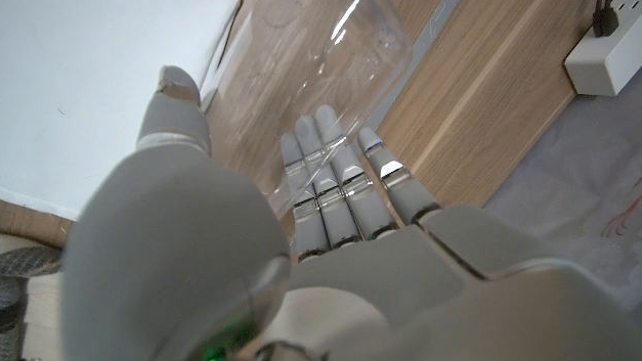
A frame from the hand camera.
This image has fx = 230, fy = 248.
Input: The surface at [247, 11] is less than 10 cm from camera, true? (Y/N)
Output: N
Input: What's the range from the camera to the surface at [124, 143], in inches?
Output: approximately 9 in
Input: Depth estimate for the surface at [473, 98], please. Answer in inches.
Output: approximately 13 in
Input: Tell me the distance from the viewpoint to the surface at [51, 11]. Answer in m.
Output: approximately 0.18 m
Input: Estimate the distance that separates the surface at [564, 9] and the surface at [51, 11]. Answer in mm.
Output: approximately 549 mm
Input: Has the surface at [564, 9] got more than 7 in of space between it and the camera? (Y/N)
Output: Y
